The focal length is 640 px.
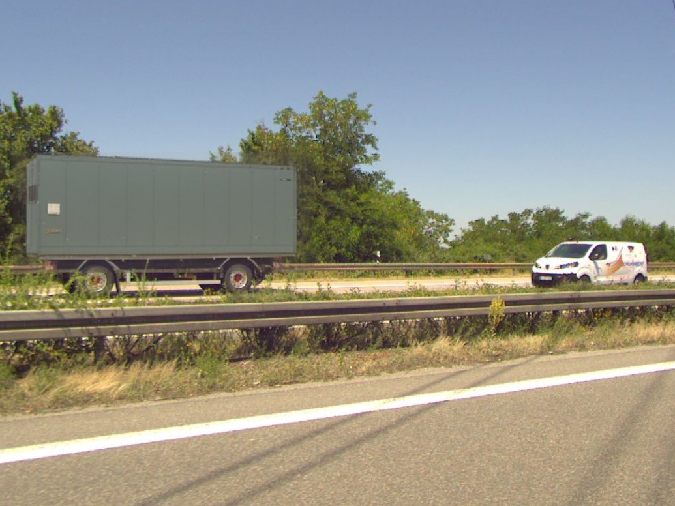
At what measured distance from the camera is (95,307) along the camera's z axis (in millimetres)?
6840

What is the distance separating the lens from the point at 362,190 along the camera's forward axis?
118 feet

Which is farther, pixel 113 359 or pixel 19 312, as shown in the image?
pixel 113 359

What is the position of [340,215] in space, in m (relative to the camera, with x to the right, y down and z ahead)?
(0.12, -2.01, 35.44)

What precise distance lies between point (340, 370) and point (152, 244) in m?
12.4

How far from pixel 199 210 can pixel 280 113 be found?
1533cm

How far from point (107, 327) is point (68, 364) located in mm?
547

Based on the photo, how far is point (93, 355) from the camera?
7.03 m

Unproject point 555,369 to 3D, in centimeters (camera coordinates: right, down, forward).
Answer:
(264, 136, 801)

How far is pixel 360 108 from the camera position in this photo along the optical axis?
36261mm

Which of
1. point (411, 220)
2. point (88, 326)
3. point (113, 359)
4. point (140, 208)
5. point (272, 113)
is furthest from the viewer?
point (411, 220)

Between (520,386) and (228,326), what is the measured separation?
358 cm

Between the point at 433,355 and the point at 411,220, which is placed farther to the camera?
the point at 411,220

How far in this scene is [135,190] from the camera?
60.4 feet

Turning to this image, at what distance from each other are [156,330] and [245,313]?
1110mm

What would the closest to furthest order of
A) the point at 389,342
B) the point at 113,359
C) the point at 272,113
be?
the point at 113,359, the point at 389,342, the point at 272,113

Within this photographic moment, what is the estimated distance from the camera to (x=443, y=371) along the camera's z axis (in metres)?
7.75

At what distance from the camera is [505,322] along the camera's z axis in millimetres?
10769

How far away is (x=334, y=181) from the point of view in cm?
3657

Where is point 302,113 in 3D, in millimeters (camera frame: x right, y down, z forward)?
(-1984, -7439, 35239)

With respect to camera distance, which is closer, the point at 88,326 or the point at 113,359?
the point at 88,326

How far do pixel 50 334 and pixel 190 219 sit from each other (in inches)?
511

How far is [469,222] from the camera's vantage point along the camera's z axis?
147 feet
